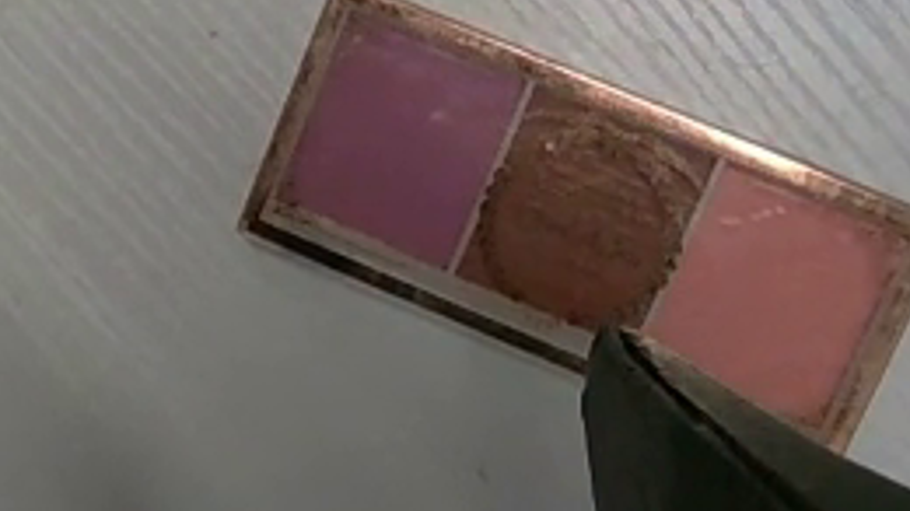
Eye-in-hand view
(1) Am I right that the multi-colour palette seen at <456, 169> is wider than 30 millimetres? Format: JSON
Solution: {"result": true}
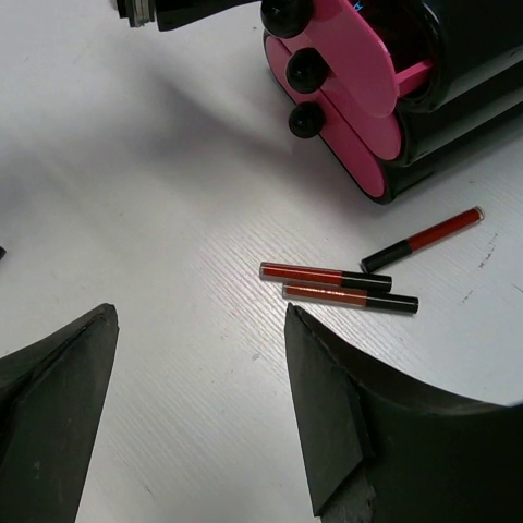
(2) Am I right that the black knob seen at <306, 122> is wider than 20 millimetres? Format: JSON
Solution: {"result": true}
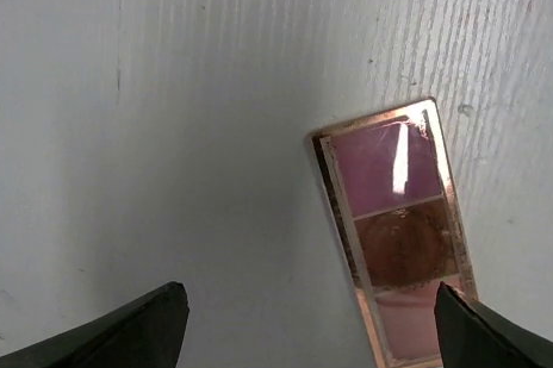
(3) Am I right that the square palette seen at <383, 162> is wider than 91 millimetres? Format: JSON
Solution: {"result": false}
